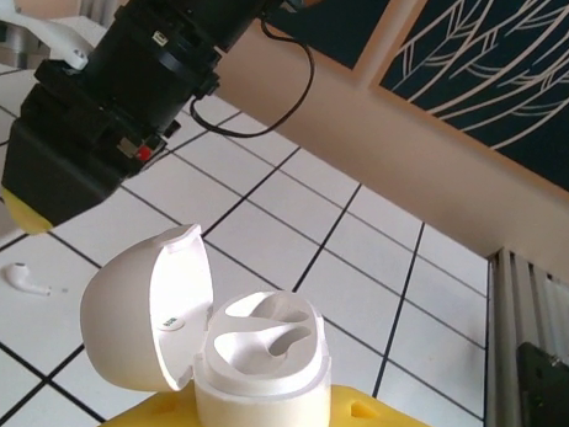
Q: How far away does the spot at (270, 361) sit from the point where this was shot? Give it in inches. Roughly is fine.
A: 3in
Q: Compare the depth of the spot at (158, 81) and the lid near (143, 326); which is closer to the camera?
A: the lid near (143, 326)
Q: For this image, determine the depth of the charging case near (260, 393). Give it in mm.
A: 63mm
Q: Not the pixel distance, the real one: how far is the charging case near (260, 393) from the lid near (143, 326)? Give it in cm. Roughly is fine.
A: 2cm
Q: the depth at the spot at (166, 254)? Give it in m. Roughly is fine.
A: 0.08m
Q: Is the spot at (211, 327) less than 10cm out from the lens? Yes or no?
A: yes
